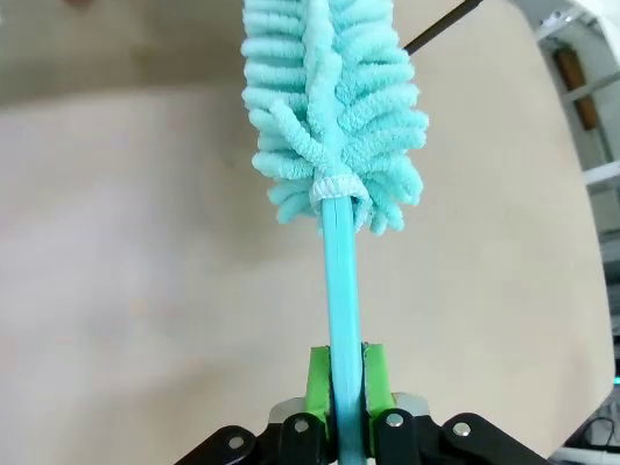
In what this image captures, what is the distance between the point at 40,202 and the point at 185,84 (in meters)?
0.128

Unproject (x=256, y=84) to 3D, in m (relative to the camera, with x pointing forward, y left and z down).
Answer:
(0.140, 0.018, -0.051)

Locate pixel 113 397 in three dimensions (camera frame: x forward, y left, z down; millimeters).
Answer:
(218, 116, 96)

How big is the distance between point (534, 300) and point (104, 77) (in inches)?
17.85

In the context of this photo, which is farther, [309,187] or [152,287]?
[152,287]

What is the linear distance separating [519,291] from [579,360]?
16.8 centimetres

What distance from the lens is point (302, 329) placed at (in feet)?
0.929

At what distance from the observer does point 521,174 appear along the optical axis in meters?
0.443

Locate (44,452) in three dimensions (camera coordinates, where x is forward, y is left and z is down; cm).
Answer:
(18.9, 15.7, 12.7)

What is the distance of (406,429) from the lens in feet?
0.313

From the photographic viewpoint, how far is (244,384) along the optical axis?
256mm

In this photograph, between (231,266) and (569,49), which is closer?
(231,266)

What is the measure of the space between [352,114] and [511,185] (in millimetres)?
365

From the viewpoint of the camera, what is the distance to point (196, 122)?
0.910 ft

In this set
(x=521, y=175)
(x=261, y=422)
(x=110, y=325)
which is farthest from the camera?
(x=521, y=175)

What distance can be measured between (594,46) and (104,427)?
3.627m

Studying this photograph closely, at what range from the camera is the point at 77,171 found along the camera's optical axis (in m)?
0.234

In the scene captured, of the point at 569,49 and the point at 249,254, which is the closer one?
the point at 249,254

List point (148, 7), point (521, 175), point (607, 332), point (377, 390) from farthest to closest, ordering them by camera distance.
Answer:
point (607, 332) > point (521, 175) > point (148, 7) > point (377, 390)

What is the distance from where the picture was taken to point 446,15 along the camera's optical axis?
221mm

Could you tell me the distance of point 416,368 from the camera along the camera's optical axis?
1.050 ft

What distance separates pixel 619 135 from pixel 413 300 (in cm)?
344.3

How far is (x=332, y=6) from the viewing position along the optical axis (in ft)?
0.446
